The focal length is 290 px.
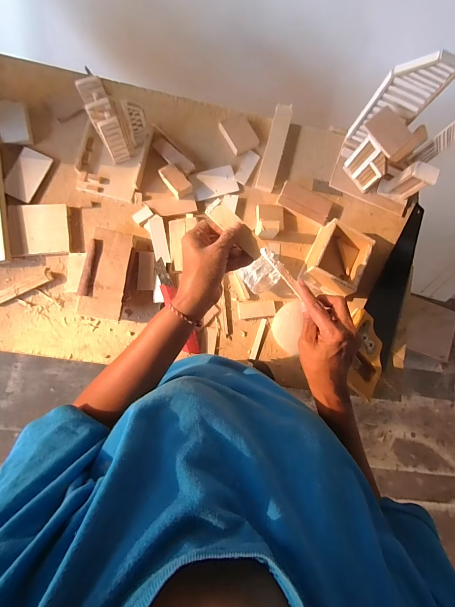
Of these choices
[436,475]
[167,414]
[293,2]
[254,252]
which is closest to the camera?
[167,414]

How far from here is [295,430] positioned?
11.17 inches

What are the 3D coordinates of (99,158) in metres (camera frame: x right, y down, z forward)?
(-0.236, -0.268, 0.540)

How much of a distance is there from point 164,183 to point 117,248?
156mm

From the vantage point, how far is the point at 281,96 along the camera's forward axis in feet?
3.010

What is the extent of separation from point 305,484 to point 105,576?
6.00 inches

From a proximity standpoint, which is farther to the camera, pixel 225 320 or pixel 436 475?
pixel 436 475

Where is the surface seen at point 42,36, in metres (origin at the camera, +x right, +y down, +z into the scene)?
(-0.539, -0.779, 0.858)

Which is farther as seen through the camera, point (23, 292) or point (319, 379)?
point (23, 292)

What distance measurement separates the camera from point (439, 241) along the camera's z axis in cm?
138.0

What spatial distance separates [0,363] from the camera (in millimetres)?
1236

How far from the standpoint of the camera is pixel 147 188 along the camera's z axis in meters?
0.550

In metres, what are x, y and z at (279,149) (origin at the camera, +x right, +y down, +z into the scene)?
(0.104, -0.306, 0.572)

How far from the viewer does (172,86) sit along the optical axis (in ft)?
2.943

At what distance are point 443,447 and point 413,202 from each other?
1.385m

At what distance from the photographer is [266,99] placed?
930 mm

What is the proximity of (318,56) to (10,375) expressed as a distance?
1.615m

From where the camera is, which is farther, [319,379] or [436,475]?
[436,475]

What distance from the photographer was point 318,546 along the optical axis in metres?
0.196

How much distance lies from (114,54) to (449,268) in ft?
5.368

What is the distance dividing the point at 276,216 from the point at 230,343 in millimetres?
258

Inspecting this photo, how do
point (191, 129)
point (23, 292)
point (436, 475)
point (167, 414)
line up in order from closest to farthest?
point (167, 414) < point (23, 292) < point (191, 129) < point (436, 475)

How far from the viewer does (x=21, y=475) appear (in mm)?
237
